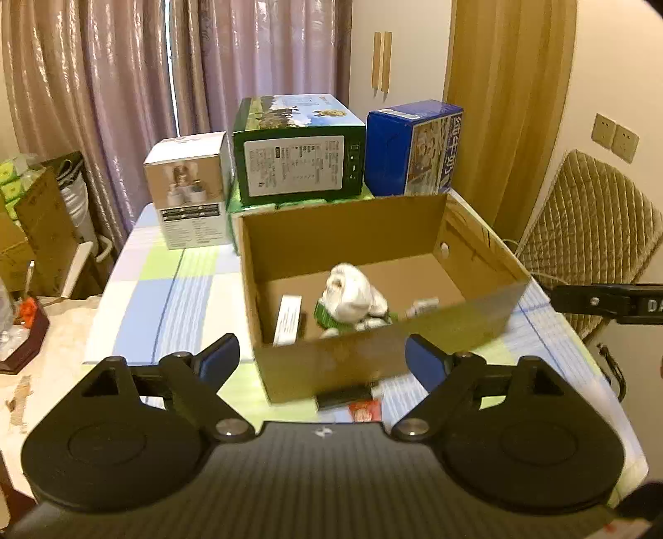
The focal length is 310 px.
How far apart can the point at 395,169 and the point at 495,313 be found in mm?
309

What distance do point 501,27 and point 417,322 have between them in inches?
30.89

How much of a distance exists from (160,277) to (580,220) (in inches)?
42.92

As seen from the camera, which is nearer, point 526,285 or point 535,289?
point 526,285

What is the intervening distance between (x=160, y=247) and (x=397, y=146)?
48.4 cm

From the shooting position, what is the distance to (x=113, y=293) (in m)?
0.451

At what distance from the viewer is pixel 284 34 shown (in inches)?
43.25

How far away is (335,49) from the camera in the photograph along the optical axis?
1174mm

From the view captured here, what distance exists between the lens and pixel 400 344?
12.08 inches

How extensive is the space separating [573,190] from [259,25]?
4.419ft

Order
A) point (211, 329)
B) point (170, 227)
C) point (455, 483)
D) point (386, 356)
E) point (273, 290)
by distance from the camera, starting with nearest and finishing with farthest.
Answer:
point (455, 483) → point (386, 356) → point (211, 329) → point (273, 290) → point (170, 227)

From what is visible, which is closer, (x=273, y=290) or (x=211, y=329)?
(x=211, y=329)

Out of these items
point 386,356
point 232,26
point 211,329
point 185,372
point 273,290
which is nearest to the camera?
point 185,372

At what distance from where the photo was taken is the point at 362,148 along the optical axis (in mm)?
457

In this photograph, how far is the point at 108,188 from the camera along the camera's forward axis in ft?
4.200

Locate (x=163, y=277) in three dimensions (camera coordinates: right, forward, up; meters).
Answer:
(-0.282, 0.492, -0.025)

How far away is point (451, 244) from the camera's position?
1.595 feet

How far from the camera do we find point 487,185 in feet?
2.745

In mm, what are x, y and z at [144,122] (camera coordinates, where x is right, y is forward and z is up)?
(-854, 1183, 671)

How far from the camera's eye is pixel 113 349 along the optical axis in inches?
14.62

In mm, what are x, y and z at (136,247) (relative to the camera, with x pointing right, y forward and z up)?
(-381, 548, 32)

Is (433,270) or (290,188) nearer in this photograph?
(290,188)

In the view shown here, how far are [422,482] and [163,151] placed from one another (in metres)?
0.557
